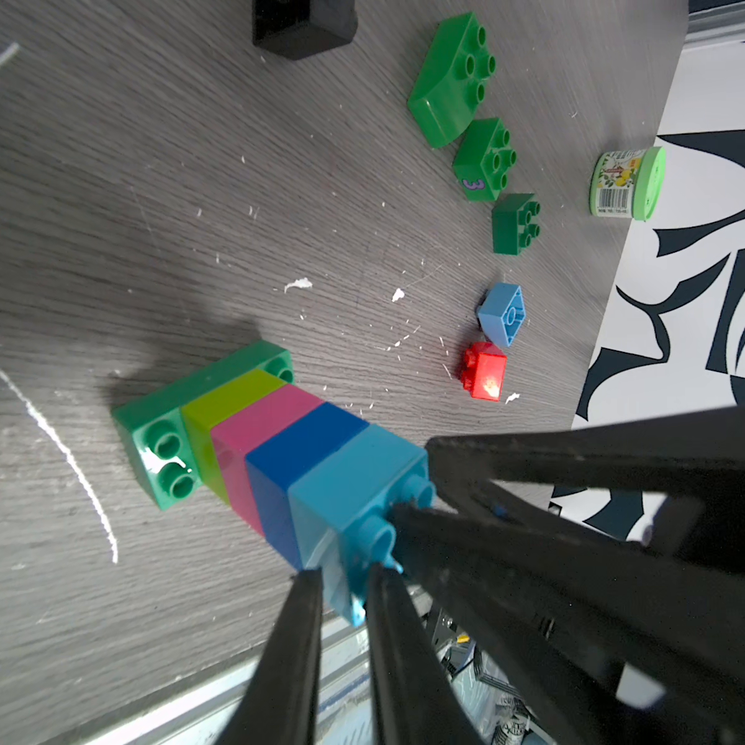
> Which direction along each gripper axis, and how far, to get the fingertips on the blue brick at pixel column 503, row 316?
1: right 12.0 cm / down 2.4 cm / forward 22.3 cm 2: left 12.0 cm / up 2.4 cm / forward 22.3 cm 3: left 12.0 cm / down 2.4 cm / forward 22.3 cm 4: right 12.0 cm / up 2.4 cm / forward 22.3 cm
1
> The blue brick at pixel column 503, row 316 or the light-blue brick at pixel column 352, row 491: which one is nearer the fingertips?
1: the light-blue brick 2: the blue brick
1
